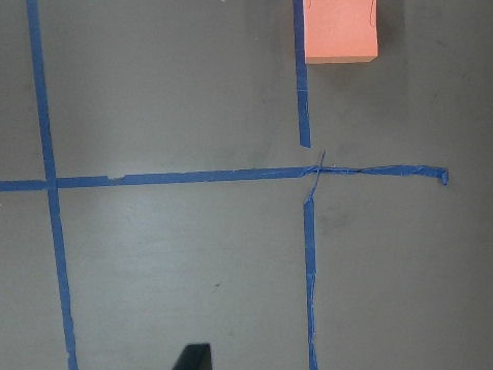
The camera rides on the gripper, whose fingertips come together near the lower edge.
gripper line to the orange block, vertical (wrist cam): 175 mm up
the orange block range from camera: 390 mm
